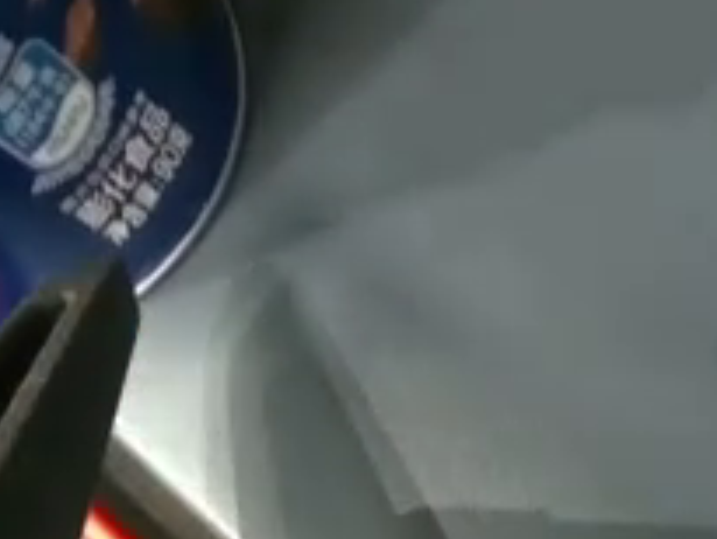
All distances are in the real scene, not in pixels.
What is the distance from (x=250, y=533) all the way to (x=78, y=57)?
0.057m

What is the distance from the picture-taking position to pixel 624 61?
5.64 inches

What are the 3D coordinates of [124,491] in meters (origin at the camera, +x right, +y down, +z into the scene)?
(-0.029, 0.028, 0.149)

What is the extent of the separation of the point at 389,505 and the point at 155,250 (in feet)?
0.142

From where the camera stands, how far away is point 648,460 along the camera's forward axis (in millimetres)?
129

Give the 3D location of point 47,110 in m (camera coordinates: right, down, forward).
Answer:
(-0.031, -0.016, 0.119)

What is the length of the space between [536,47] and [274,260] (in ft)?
0.140

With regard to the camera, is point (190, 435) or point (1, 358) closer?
point (1, 358)

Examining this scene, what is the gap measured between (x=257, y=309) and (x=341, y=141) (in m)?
0.024

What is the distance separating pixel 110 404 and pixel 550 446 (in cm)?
5.0

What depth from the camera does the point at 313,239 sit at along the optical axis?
146 millimetres

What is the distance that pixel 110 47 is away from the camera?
4.92 inches

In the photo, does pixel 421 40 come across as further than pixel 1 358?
Yes

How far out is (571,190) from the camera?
0.460 ft

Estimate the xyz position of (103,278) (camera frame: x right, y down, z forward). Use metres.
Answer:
(-0.026, 0.001, 0.121)

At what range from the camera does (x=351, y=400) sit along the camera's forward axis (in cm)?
13.9

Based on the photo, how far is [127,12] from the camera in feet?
0.417

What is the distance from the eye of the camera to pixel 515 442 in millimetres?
133

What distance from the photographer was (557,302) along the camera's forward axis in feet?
0.448

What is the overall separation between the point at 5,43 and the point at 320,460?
0.058 m

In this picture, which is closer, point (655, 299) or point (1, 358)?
point (1, 358)
